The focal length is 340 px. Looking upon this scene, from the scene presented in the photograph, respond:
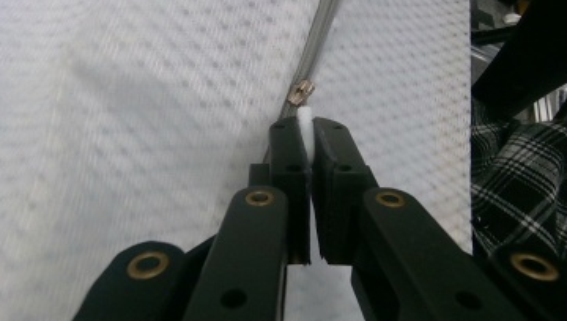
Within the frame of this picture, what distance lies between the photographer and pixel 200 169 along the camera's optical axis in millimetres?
127

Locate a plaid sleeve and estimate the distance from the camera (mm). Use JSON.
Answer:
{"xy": [547, 180], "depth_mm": 238}

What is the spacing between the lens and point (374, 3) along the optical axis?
6.66 inches

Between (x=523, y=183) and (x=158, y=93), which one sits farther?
(x=523, y=183)

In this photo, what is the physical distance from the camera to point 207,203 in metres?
0.123

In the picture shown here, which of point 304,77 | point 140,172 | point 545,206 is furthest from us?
point 545,206

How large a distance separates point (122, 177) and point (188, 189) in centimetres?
2.2

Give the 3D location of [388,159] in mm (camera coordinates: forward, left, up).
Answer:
(149, -45, 0)

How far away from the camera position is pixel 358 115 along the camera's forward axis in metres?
0.153

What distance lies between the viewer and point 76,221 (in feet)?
0.350

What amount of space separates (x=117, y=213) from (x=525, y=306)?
109 millimetres

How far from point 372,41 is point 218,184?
0.102 metres

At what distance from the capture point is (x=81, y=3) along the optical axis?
0.451 feet

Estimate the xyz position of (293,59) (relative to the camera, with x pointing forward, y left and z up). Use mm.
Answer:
(151, -5, 45)

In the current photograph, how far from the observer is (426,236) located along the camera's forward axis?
62 mm

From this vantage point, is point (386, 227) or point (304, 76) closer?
point (386, 227)

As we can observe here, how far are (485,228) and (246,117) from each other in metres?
0.196

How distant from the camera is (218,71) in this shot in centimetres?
14.2
